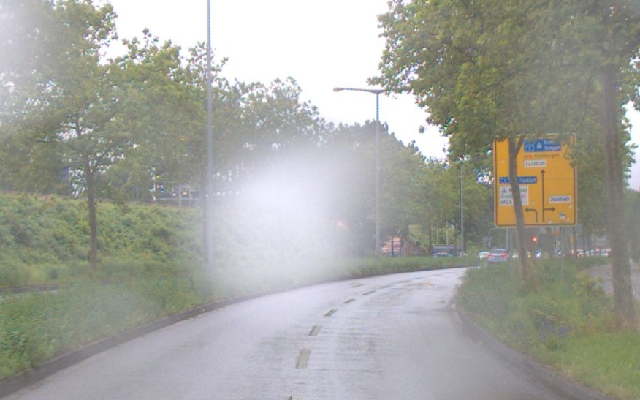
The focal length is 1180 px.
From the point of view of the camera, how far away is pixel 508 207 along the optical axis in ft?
138

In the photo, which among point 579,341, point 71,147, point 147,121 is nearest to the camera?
point 579,341

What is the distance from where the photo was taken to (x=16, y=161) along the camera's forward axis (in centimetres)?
5102

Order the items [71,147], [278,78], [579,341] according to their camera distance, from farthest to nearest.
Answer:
[278,78], [71,147], [579,341]

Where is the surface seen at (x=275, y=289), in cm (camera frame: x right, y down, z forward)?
(-148, 280, 3867)

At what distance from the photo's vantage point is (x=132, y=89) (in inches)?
1833

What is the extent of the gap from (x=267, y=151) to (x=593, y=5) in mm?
50461

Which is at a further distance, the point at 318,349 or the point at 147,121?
the point at 147,121

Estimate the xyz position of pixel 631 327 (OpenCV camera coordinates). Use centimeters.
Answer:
(460, 180, 1741)

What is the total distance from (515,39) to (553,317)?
18.5ft

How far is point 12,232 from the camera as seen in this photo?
75833 millimetres

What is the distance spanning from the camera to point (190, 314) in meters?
25.6

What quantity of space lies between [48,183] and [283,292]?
2079cm

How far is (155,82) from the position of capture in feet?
159

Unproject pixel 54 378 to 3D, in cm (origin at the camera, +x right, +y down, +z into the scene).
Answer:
(-310, 198, 1366)

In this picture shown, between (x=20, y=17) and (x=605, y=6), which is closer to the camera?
(x=605, y=6)

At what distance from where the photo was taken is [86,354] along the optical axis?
636 inches

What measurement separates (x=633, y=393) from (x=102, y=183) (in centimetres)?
4307

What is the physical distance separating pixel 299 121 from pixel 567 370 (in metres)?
66.5

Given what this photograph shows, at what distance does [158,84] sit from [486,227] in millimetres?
15029

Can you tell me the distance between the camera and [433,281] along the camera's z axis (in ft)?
138

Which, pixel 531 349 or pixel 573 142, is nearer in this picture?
pixel 531 349

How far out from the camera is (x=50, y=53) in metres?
35.0
